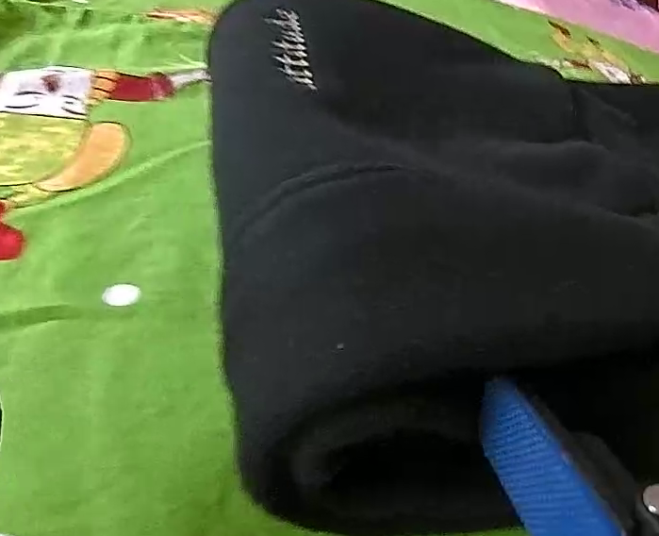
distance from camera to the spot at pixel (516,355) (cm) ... 10.7
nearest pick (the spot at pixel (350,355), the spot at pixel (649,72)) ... spot at pixel (350,355)
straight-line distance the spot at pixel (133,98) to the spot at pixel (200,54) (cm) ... 6.3
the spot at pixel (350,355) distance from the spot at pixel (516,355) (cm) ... 3.2
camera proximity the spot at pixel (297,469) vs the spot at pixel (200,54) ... spot at pixel (297,469)
